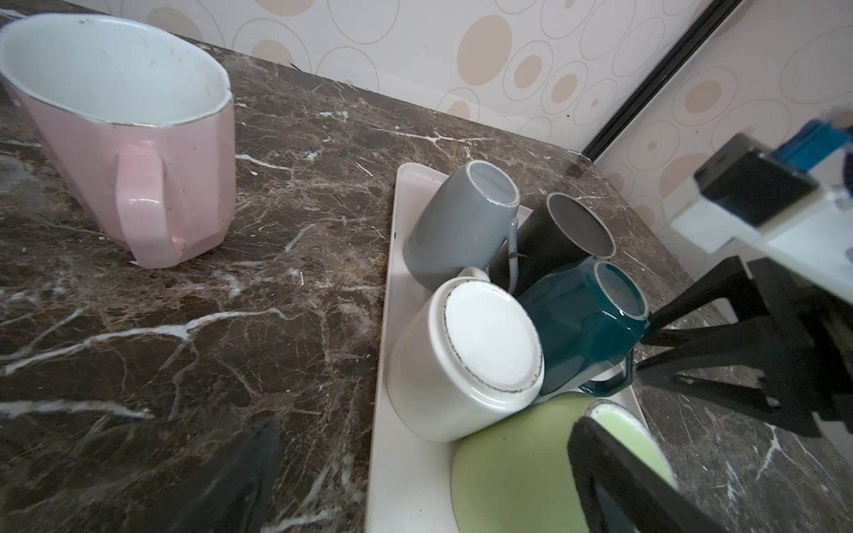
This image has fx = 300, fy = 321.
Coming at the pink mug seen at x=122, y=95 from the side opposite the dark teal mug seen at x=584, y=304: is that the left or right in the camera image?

left

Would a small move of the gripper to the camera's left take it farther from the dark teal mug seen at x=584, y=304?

yes

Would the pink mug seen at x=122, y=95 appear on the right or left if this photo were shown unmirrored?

left

